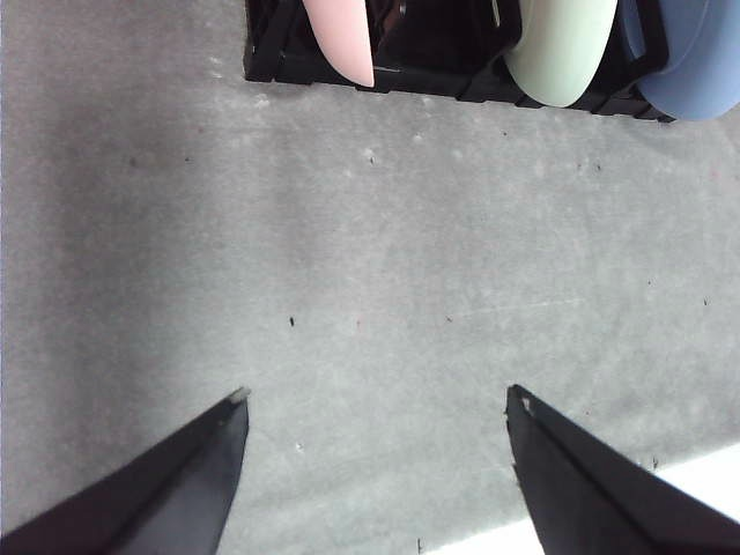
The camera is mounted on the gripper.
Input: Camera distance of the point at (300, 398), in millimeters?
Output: 311 millimeters.
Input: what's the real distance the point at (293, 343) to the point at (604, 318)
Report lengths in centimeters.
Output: 26.0 centimeters.
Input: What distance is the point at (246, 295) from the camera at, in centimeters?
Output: 30.7 centimeters.
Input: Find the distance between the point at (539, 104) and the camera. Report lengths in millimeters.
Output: 422 millimeters.
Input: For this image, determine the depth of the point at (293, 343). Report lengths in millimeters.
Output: 314 millimeters.
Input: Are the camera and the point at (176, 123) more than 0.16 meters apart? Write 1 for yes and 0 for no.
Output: 1
